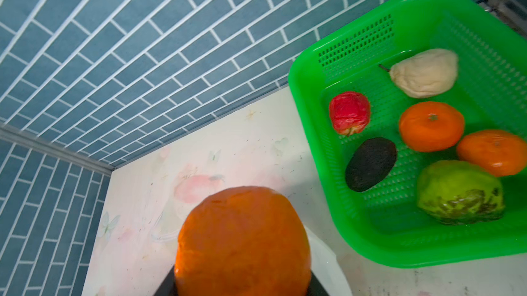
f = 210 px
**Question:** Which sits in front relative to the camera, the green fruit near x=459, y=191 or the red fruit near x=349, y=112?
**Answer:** The green fruit

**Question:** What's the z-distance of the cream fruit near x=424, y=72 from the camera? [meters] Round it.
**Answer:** Roughly 0.32 m

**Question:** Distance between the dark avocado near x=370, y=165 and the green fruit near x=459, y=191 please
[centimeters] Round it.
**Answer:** Roughly 10 cm

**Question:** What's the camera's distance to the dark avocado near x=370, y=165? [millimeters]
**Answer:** Roughly 320 mm

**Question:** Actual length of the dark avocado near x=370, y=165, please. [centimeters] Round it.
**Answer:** Roughly 9 cm

